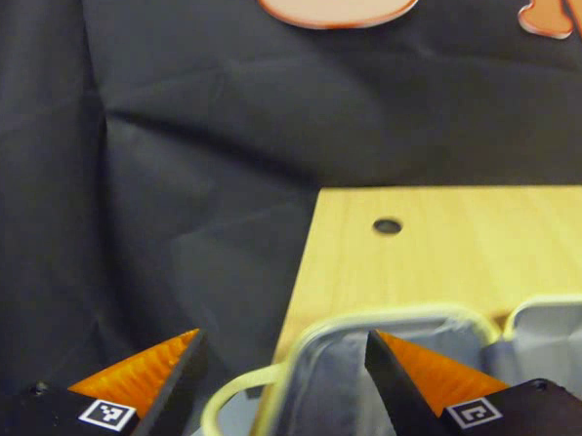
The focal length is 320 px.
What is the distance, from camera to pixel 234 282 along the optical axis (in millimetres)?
754

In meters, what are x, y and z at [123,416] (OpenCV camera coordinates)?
(-0.050, 0.069, 0.066)

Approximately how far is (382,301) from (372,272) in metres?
0.062

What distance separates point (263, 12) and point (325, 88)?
0.642 feet

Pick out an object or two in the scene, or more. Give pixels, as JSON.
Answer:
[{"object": "suitcase", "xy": [345, 425]}]

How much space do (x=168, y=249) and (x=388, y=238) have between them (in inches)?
19.43

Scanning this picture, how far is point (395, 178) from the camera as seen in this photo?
1.988 ft

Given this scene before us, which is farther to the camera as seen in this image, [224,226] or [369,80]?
[224,226]

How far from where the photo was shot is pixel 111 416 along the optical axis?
0.064 metres

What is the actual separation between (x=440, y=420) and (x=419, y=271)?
0.385 meters

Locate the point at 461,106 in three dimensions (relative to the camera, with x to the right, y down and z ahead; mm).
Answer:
(310, -224, 471)

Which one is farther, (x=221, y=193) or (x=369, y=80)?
(x=221, y=193)

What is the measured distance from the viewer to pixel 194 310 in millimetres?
760

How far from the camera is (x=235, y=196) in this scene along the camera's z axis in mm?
696

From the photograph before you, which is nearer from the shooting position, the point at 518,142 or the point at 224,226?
the point at 518,142

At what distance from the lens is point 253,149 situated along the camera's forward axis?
2.069ft

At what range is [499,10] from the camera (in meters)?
0.303

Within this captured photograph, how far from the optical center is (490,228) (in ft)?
1.522
